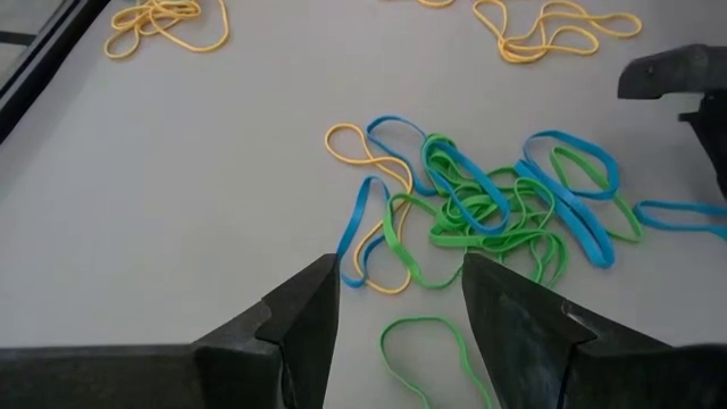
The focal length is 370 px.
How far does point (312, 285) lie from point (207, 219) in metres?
0.193

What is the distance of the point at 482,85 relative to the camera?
0.293m

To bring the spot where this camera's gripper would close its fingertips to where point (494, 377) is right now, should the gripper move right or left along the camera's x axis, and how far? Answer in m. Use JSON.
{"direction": "right", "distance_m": 0.020}

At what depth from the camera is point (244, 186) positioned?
0.852 feet

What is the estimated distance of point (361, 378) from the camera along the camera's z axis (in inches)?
7.94

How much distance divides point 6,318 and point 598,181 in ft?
1.279

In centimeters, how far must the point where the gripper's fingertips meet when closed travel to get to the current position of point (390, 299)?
11.7

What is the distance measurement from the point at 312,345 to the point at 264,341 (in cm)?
1.8

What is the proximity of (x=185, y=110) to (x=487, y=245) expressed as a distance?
0.825 ft

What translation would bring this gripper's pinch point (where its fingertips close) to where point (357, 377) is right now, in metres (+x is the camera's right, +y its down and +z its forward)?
(-0.016, 0.075, 0.093)

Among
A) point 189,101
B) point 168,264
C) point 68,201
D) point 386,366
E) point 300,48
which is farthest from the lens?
point 300,48

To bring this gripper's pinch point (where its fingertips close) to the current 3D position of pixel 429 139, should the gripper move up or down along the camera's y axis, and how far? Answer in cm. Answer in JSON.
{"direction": "up", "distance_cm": 6.7}

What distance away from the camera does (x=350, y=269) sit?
0.230 m

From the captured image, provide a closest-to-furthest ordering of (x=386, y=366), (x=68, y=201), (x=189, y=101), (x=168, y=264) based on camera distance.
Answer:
(x=386, y=366)
(x=168, y=264)
(x=68, y=201)
(x=189, y=101)

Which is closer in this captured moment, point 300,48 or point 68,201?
point 68,201

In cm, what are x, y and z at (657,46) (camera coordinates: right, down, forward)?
(24.4, -13.6, 30.6)

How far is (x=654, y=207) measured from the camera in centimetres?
24.2

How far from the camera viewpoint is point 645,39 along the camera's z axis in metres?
0.311

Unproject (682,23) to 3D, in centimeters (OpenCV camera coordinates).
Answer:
(27.5, -16.1, 31.8)

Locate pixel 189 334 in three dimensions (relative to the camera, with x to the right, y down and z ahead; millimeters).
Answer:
(-105, 75, 216)

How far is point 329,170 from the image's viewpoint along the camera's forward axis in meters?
0.263

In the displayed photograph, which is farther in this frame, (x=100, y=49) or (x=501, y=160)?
(x=100, y=49)

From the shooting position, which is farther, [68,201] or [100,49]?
[100,49]

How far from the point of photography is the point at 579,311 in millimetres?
69

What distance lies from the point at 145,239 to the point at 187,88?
0.443 feet

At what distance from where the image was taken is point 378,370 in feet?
0.667

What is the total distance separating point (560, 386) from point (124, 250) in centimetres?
26.4
